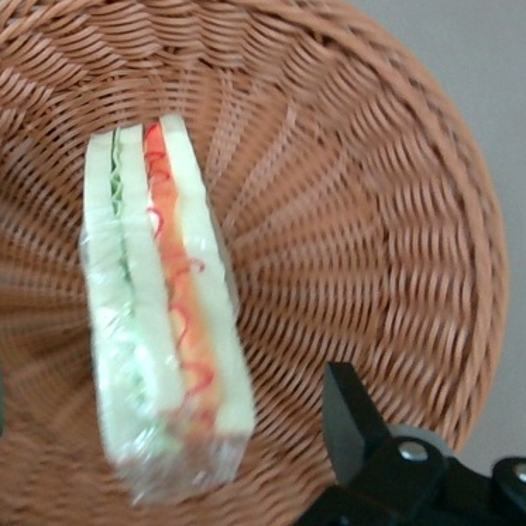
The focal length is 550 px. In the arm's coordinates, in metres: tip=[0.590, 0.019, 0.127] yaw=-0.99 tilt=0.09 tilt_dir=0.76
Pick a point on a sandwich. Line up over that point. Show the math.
Sandwich: pixel (162, 301)
Where the gripper would land: (169, 354)
Error right in the picture ≈ -0.004 m
Error up in the picture ≈ 0.014 m
Picture right, in the arm's axes = (cos(yaw), sin(yaw)) = (cos(-0.99), sin(-0.99)) = (0.549, -0.836)
Picture up, in the arm's axes = (-sin(yaw), cos(yaw)) = (0.836, 0.549)
Move = error right · picture right + error up · picture up = -0.004 · (0.549, -0.836) + 0.014 · (0.836, 0.549) = (0.010, 0.011) m
Target = tip + move = (0.590, 0.019) + (0.010, 0.011) = (0.600, 0.030) m
Length of the move = √(0.010² + 0.011²) = 0.015 m
Lined up to begin with (within 0.02 m)? 0.015 < 0.02, so yes
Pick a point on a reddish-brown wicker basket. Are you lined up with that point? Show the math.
Reddish-brown wicker basket: pixel (360, 202)
Where the gripper would land: (169, 354)
Error right in the picture ≈ 0.088 m
Error up in the picture ≈ 0.039 m
Picture right, in the arm's axes = (cos(yaw), sin(yaw)) = (cos(-0.99), sin(-0.99)) = (0.549, -0.836)
Picture up, in the arm's axes = (-sin(yaw), cos(yaw)) = (0.836, 0.549)
Move = error right · picture right + error up · picture up = 0.088 · (0.549, -0.836) + 0.039 · (0.836, 0.549) = (0.081, -0.052) m
Target = tip + move = (0.590, 0.019) + (0.081, -0.052) = (0.671, -0.033) m
Length of the move = √(0.081² + (-0.052)²) = 0.096 m
Lined up (within 0.02 m)? 0.096 ≥ 0.02, so no
